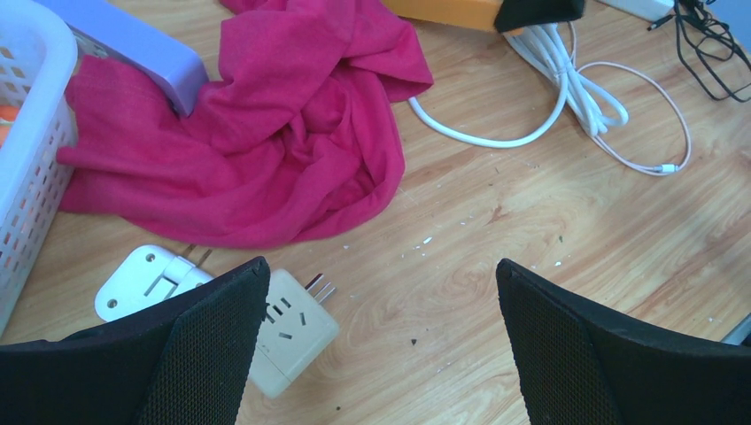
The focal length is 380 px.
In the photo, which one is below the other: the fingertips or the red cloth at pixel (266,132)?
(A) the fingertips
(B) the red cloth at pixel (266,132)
A
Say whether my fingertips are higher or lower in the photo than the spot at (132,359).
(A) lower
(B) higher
B
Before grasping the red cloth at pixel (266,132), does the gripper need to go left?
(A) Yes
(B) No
A
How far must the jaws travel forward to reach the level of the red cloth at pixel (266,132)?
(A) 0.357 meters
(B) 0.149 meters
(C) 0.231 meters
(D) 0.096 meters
B
